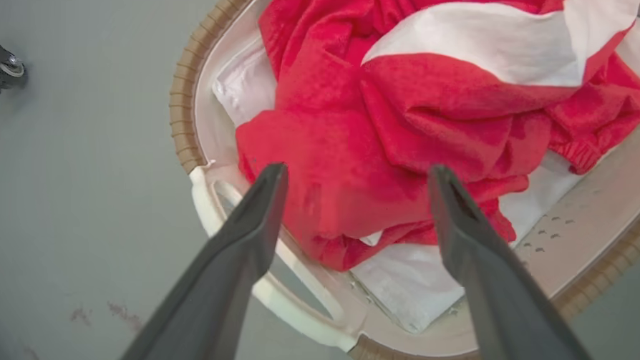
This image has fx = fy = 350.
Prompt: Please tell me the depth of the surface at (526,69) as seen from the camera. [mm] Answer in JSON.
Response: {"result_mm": 163}

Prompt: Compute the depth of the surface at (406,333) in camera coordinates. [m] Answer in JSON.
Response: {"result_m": 0.192}

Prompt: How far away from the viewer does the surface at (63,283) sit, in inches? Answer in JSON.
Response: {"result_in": 14.1}

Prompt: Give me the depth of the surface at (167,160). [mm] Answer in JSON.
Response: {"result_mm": 350}

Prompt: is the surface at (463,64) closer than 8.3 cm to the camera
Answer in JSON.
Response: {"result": false}

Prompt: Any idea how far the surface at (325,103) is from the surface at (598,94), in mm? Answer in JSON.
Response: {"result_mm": 153}

